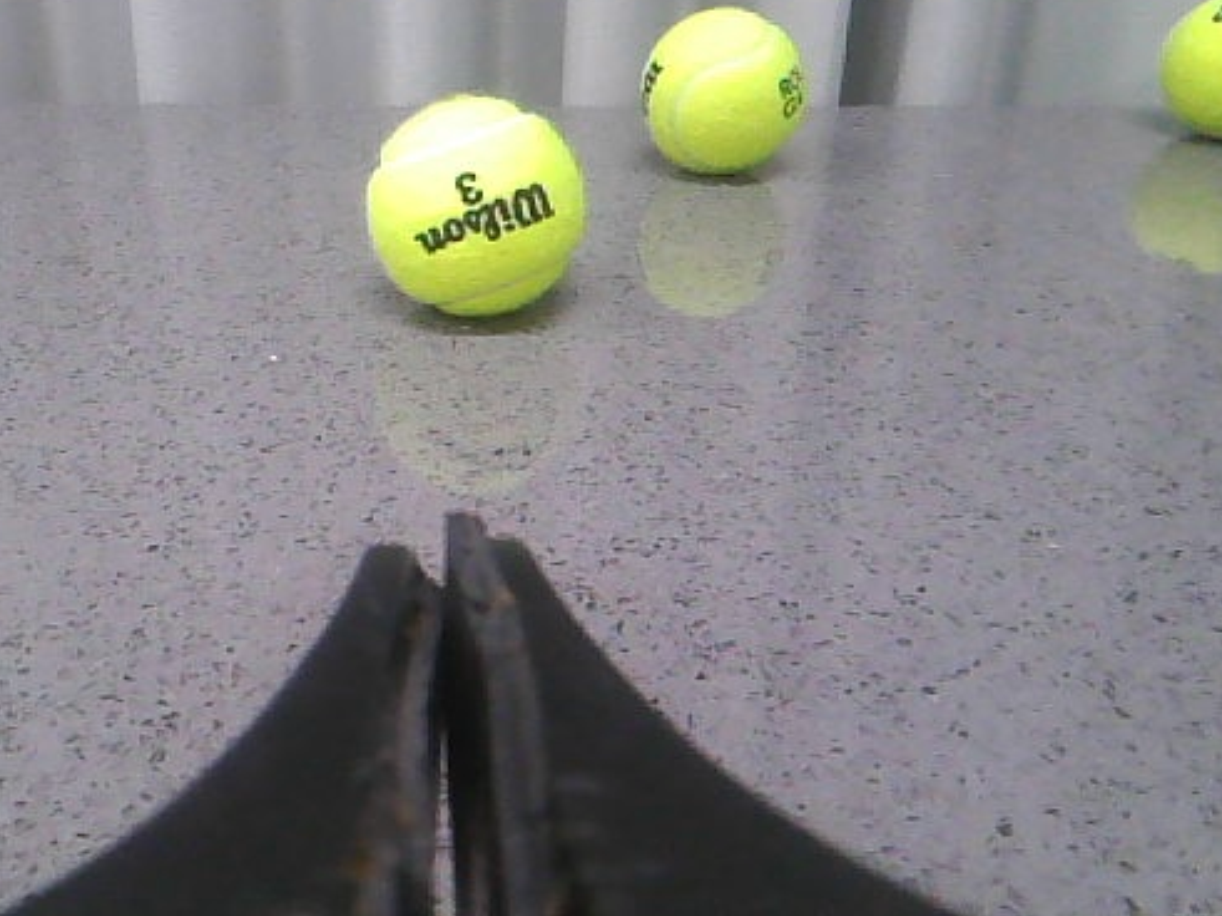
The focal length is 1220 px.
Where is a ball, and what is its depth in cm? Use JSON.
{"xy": [476, 187], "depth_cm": 35.6}
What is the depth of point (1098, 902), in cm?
18.4
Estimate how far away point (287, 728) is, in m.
0.08
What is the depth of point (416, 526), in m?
0.28
